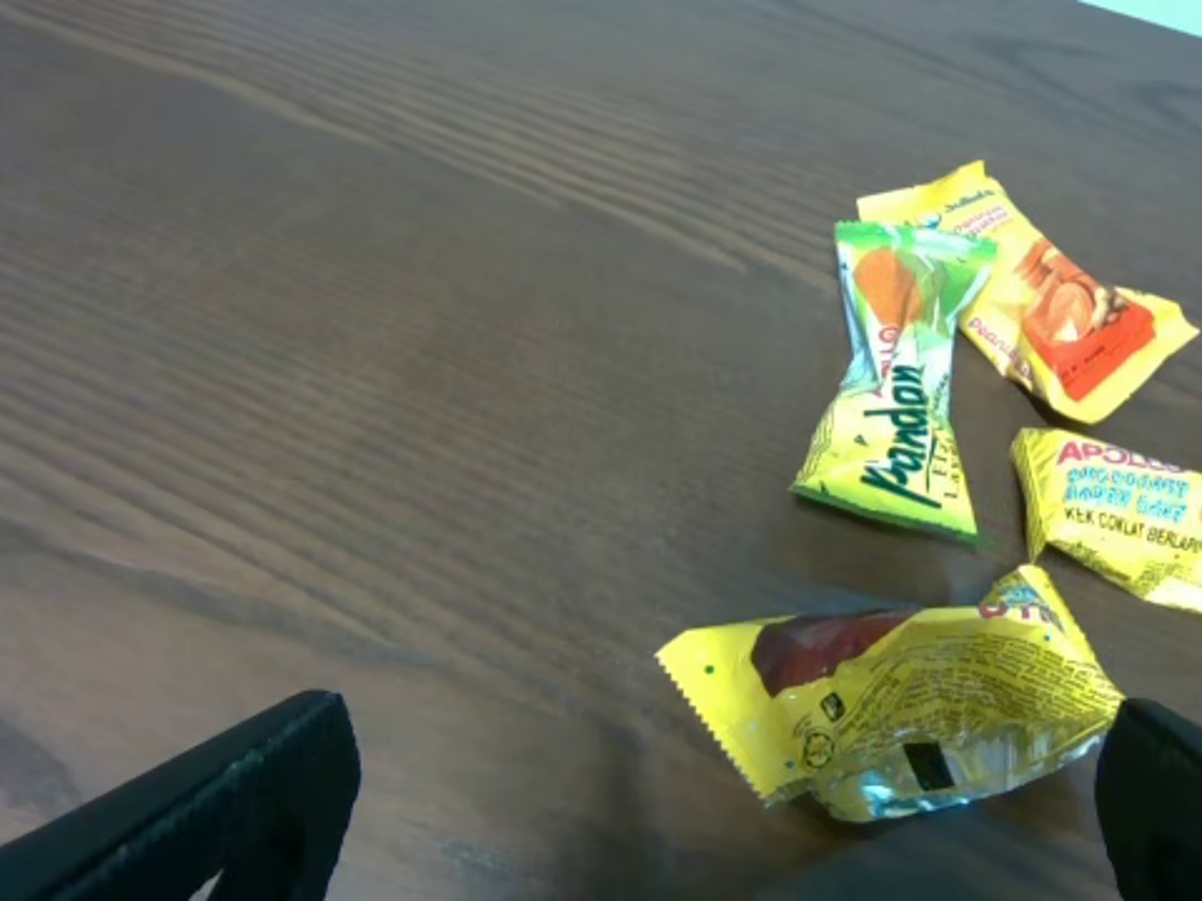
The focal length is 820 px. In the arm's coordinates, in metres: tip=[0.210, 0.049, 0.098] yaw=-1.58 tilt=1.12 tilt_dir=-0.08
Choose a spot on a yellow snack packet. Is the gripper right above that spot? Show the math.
Yellow snack packet: pixel (897, 712)
Spot straight below the gripper: (649, 899)
Gap right in the picture ~ 0.051 m
Gap up in the picture ~ 0.033 m
Picture right, in the arm's axes = (cos(yaw), sin(yaw)) = (cos(-1.58), sin(-1.58)) = (-0.009, -1.000)
Picture up, in the arm's axes = (-sin(yaw), cos(yaw)) = (1.000, -0.009)
Move = gap right * picture right + gap up * picture up = 0.051 * (-0.009, -1.000) + 0.033 * (1.000, -0.009) = (0.033, -0.051) m
Target = tip + move = (0.210, 0.049) + (0.033, -0.051) = (0.243, -0.002) m
Distance to move = sqrt(0.033**2 + (-0.051)**2) = 0.061 m
Lined up (within 0.02 m)? 0.061 >= 0.02, so no
